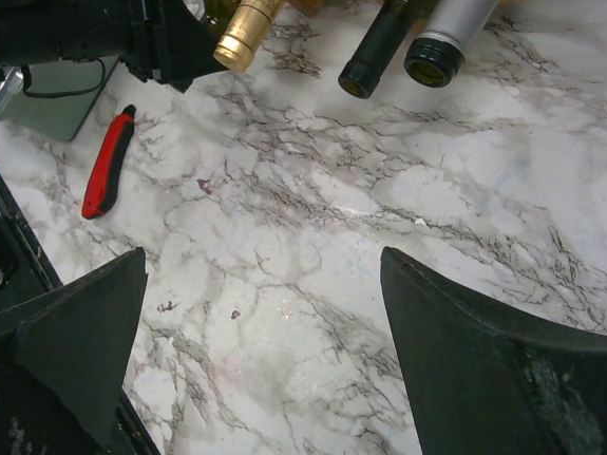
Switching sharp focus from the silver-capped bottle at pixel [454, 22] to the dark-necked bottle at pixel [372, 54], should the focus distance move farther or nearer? farther
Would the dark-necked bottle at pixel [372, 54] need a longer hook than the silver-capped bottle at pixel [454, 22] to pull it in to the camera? yes
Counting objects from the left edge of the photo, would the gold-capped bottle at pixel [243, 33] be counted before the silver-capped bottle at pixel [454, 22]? yes
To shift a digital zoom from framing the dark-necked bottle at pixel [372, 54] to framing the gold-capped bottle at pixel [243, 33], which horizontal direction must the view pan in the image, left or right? left
